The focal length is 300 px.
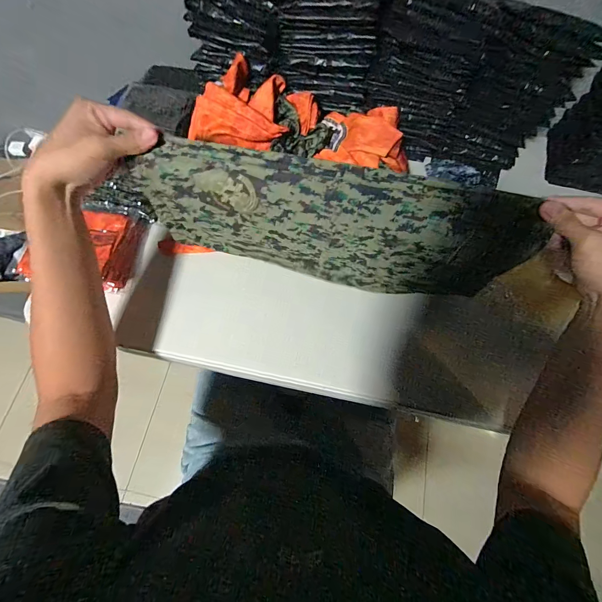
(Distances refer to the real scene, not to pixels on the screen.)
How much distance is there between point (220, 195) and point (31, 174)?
0.595 ft

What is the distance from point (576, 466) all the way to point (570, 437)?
0.030 meters

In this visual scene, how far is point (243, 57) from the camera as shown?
1.564 ft

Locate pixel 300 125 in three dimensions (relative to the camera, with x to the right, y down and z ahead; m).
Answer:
(0.000, -0.286, 0.497)

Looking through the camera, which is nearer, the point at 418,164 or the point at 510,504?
the point at 510,504

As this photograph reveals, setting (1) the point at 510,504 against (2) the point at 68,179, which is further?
(1) the point at 510,504

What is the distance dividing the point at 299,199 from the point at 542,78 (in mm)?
416

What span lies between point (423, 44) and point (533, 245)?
0.321m

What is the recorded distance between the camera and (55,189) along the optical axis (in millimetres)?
313

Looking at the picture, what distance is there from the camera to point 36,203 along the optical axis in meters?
0.310

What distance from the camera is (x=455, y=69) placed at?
442 mm

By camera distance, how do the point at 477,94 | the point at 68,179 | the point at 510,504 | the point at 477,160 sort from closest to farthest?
the point at 68,179
the point at 510,504
the point at 477,94
the point at 477,160

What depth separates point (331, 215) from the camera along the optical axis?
1.206 ft

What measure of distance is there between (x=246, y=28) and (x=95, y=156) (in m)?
0.328

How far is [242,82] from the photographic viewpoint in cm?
51.6

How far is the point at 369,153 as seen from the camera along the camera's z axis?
1.619 feet

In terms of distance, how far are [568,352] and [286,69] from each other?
561 mm

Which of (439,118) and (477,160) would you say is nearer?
(439,118)

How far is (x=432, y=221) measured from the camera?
0.356m

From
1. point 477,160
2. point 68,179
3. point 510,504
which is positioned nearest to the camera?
point 68,179

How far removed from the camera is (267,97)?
0.482 m

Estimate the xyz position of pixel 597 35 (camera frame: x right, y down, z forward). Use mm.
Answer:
(384, -344, 394)

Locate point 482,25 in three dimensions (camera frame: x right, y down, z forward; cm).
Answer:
(23.7, -36.0, 39.8)
